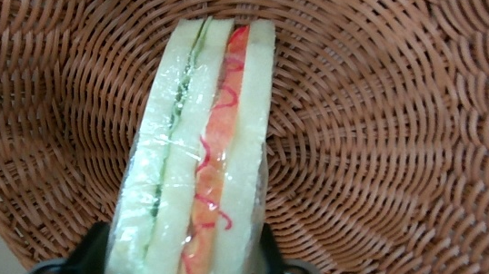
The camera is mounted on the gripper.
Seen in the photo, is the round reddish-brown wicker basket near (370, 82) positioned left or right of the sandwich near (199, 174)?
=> right
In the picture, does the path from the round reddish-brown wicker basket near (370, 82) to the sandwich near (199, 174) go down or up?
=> down
